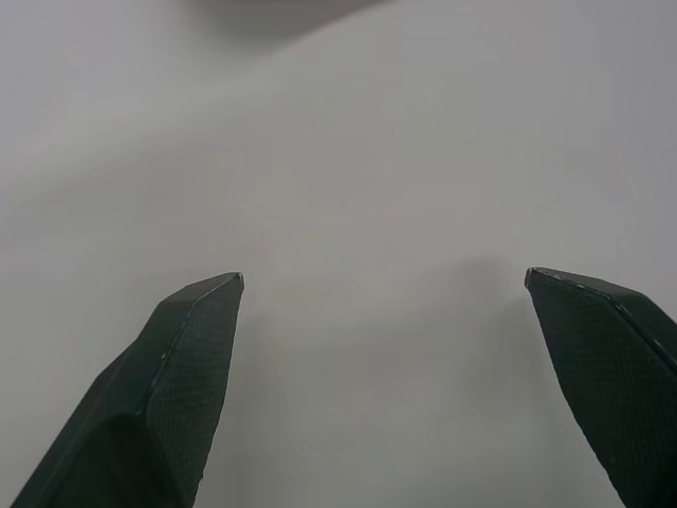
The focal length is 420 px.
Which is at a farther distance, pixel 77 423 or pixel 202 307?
pixel 202 307

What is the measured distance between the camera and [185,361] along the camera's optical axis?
6.7 cm

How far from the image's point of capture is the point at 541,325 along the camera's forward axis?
0.317 ft

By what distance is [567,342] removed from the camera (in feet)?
0.278

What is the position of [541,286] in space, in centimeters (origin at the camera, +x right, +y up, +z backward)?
(4.7, -0.7, -9.7)

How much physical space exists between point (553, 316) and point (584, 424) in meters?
0.022

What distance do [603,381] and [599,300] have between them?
0.014 metres

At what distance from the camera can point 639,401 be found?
64 millimetres

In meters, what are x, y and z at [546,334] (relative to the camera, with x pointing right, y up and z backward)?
(0.047, -0.018, -0.094)

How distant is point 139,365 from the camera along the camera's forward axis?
0.201 ft

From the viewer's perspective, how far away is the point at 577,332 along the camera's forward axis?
0.081 m

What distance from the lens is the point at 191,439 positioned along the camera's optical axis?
68mm

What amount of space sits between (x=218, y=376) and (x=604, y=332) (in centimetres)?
7.2

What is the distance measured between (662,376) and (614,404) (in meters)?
0.013

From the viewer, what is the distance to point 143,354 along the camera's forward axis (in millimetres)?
63

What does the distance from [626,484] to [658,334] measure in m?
0.025

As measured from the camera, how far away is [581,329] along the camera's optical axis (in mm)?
79

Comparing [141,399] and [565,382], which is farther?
[565,382]

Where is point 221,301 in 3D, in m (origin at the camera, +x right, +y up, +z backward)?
(-0.024, -0.010, -0.087)

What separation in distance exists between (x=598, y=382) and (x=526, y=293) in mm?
36
